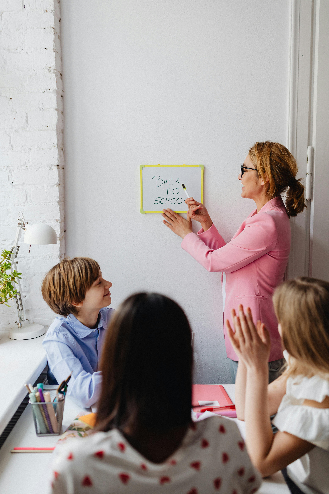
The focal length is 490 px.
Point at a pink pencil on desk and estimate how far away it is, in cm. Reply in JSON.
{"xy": [32, 450], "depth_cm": 130.4}
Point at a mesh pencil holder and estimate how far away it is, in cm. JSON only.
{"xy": [48, 414], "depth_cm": 133.7}
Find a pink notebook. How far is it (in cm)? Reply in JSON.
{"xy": [211, 396], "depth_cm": 155.9}
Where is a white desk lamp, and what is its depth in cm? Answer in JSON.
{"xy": [20, 309], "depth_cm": 203.1}
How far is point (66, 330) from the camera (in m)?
1.65
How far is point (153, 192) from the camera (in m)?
2.15
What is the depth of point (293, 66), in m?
2.09
